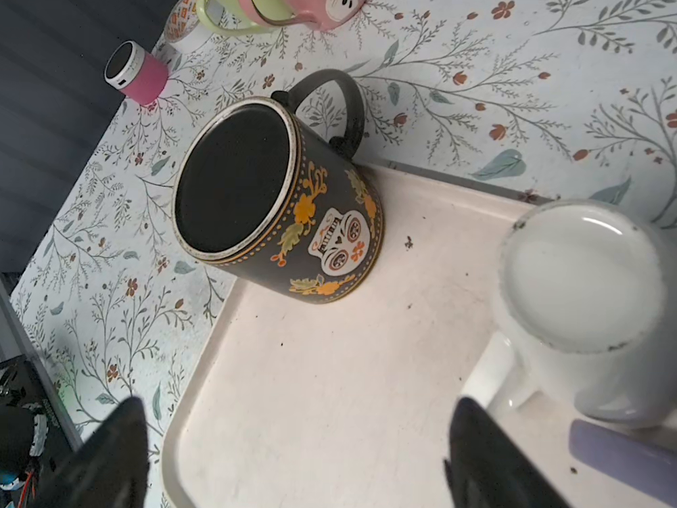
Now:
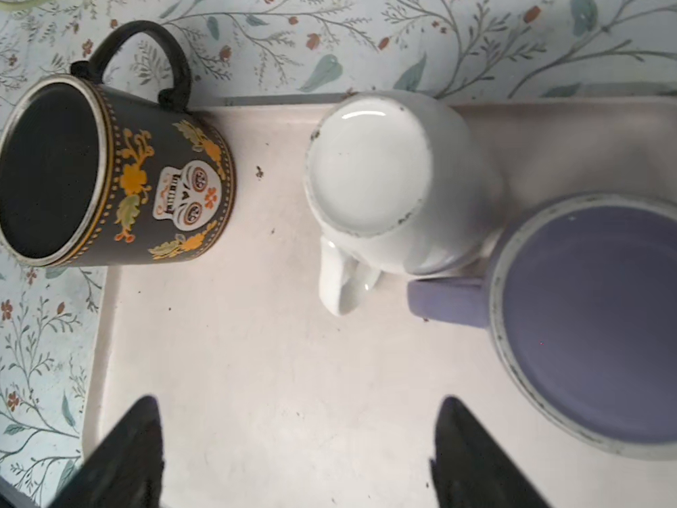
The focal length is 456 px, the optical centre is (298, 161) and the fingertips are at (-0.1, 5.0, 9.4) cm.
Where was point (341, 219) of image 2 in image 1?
[534, 321]
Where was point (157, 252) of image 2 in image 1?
[296, 285]
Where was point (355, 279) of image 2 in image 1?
[504, 390]
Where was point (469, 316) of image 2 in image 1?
[664, 490]
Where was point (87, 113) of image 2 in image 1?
[283, 137]
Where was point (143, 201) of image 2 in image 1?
[305, 232]
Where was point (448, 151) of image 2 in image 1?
[676, 292]
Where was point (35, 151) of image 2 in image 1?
[225, 156]
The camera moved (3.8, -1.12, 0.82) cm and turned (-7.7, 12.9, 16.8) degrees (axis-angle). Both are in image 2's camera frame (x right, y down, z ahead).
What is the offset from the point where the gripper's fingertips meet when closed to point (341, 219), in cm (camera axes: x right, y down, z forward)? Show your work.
Same point in image 1: (534, 321)
Lens distortion: small
Corrected for the turn = (534, 321) rotated by (7.7, -12.9, -16.8) degrees = (435, 193)
Disparity in x = 435 - 341 = 94 px
Pixels from centre = 435 - 298 = 137 px
Depth = (focal length · move right - pixels from centre · move ahead) / disparity = (456 · 3.8 - 137 · 0.82) / 94 = (1732.8 - 112.34) / 94 = 1620.46 / 94 = 17.2 cm
Right of the camera = (x - centre x) · depth / focal length = (341 - 298) · 17.2 / 456 = 1.6 cm
Down from the camera = (y - centre y) · depth / focal length = (219 - 161) · 17.2 / 456 = 2.2 cm
Offset = (right, down, depth) - fingertips = (1.6, 2.2, 17.2) - (-0.1, 5.0, 9.4) = (1.7, -2.8, 7.8) cm
Between the fingers? no
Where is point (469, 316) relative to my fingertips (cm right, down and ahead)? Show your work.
Same point in image 1: (664, 490)
Lens distortion: small
Corrected for the turn = (664, 490) rotated by (7.7, -12.9, -16.8) degrees = (556, 287)
Disparity in x = 556 - 469 = 87 px
Pixels from centre = 556 - 298 = 258 px
Depth = (focal length · move right - pixels from centre · move ahead) / disparity = (456 · 3.8 - 258 · 0.82) / 87 = (1732.8 - 211.56) / 87 = 1521.24 / 87 = 17.5 cm
Right of the camera ≈ 6.6 cm
Down from the camera ≈ 5.6 cm
Offset = (right, down, depth) - fingertips = (6.6, 5.6, 17.5) - (-0.1, 5.0, 9.4) = (6.7, 0.6, 8.1) cm
Between the fingers? no
